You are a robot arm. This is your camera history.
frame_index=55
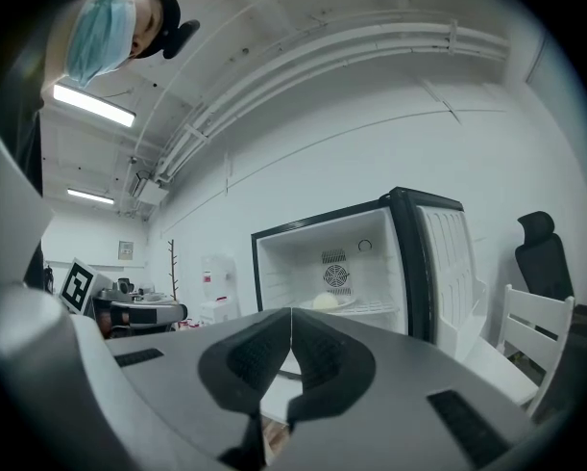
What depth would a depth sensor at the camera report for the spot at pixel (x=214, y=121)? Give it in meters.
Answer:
Approx. 1.31 m
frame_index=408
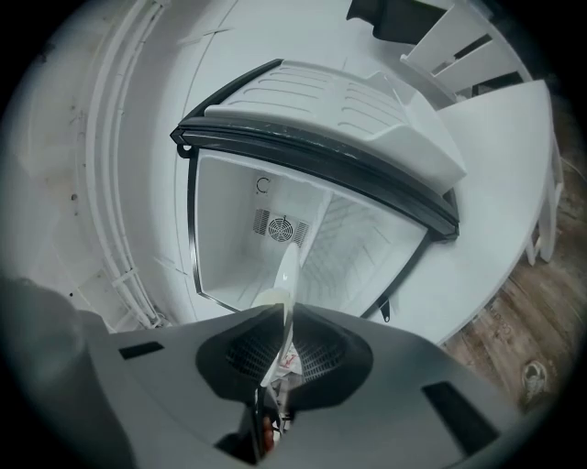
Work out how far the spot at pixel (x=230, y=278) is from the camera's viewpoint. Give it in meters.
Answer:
Approx. 0.42 m
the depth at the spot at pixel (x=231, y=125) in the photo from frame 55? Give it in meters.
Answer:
Approx. 1.79 m
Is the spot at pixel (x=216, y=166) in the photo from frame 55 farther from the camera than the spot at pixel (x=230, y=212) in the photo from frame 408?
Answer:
Yes
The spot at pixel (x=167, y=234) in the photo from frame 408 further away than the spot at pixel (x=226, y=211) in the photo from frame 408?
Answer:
Yes
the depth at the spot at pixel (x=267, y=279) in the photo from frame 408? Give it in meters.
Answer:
Approx. 0.47 m
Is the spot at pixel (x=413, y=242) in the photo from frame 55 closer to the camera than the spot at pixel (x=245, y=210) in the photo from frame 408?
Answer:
Yes
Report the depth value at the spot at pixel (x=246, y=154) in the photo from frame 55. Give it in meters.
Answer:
Approx. 1.53 m
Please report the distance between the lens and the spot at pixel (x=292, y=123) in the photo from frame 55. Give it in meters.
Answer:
Approx. 1.28 m
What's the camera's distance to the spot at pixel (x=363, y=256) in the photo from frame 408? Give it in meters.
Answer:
Approx. 0.36 m
